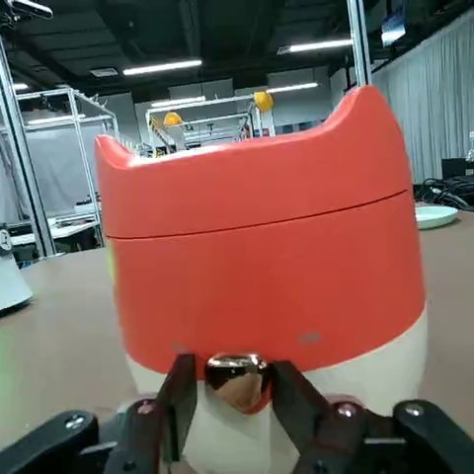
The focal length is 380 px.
The z-distance from the camera to the shiny metal button @ column 236, row 375 is 147 millimetres.
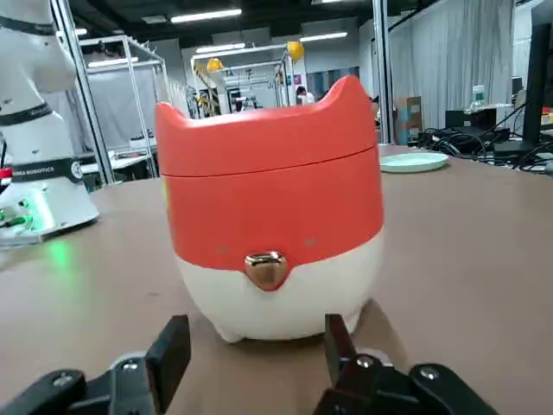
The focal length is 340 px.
The z-distance from the camera to the lid @ column 262, row 140 is 193 millimetres.
